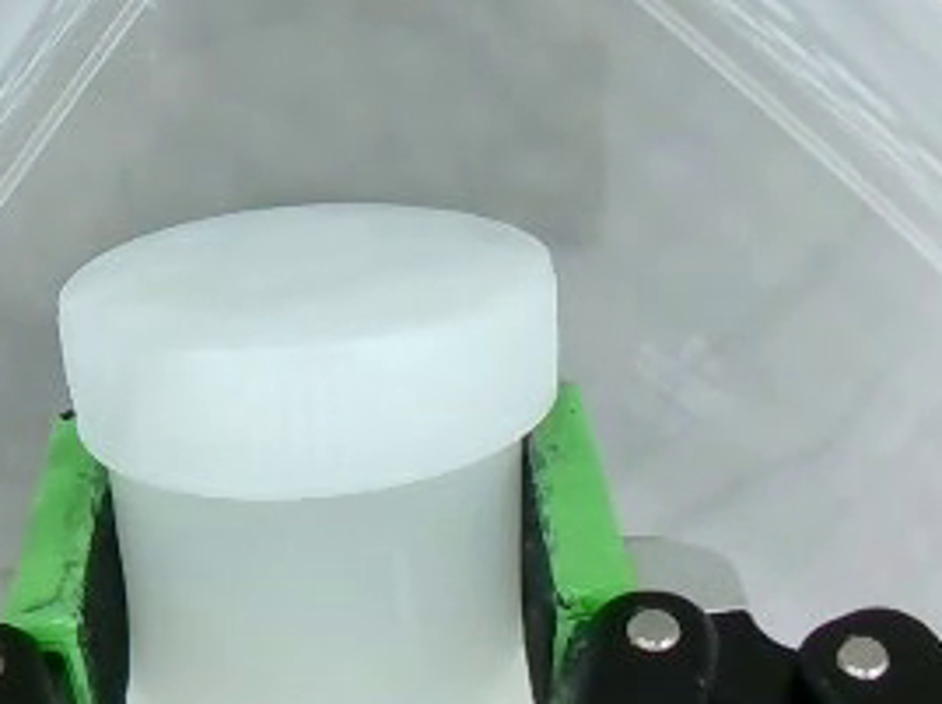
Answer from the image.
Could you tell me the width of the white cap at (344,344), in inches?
Approximately 1.9 in.
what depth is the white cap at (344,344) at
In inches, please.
Approximately 4.4 in.
